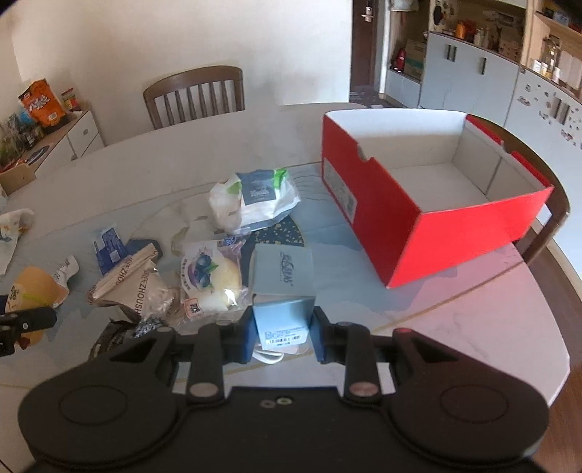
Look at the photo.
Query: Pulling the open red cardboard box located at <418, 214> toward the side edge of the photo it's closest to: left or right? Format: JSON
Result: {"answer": "right"}
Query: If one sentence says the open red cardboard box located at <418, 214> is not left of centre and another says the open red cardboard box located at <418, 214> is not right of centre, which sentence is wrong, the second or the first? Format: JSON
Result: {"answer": "the second"}
